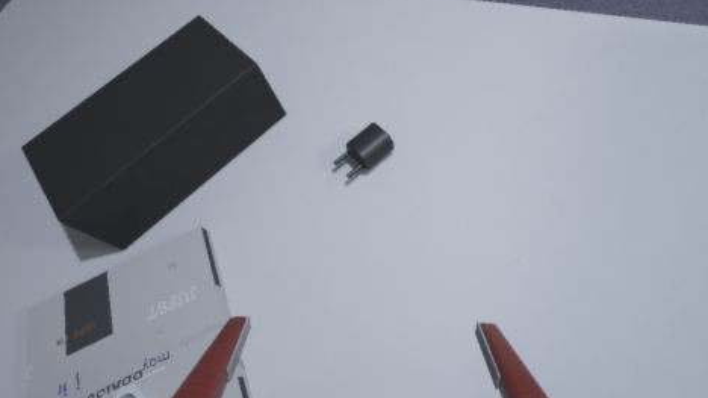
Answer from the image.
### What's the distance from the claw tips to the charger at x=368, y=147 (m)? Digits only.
0.222

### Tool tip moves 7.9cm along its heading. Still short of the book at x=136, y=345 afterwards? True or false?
True.

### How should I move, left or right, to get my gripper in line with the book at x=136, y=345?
left

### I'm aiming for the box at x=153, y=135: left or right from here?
left

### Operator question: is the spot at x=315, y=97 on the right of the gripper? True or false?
False.

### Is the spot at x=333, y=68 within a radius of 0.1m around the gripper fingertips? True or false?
False.

